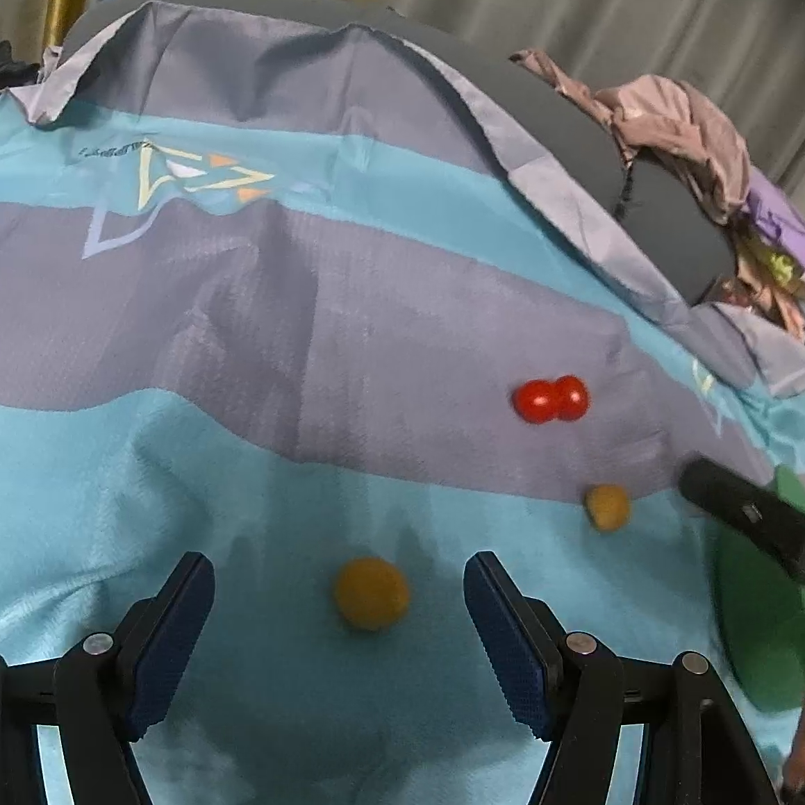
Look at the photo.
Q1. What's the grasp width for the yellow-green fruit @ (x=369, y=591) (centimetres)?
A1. Just about 2.6 centimetres.

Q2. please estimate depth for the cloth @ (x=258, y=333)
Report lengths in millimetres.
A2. About 194 millimetres.

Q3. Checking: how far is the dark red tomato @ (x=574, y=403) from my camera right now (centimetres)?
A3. Depth: 23.7 centimetres.

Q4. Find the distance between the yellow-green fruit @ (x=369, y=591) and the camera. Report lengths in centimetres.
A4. Around 14.2 centimetres.

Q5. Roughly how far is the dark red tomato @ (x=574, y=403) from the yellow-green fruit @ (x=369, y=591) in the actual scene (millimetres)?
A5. Close to 181 millimetres.

